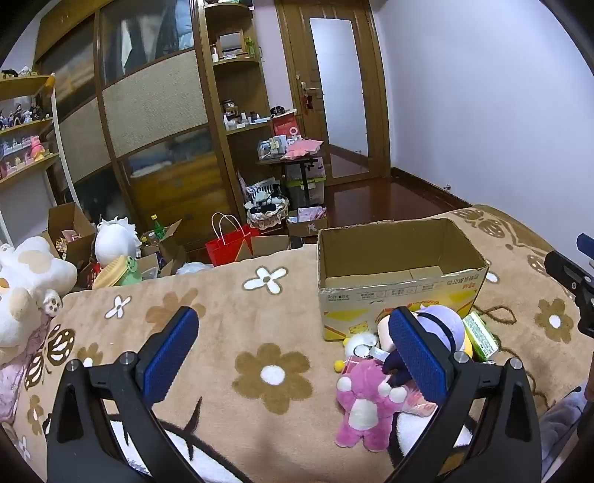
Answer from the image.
> What's the range from the camera to the blanket seen at x=230, y=334?
0.354 meters.
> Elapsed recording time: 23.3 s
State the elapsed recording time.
The elapsed recording time is 23.3 seconds.
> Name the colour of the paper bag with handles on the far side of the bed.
Red
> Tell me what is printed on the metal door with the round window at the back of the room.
The door at the back is brown and wood-framed with a tall, narrow panel, not metal with a round window.
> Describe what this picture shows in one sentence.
Two robot grippers with blue pads reach over a bed with a floral blanket, where plush toys sit beside an open cardboard box in a cluttered bedroom.
> Could you tell me how far apart the open cardboard box seen at x=401, y=294 and the red bag seen at x=228, y=245 really are?
0.777 meters.
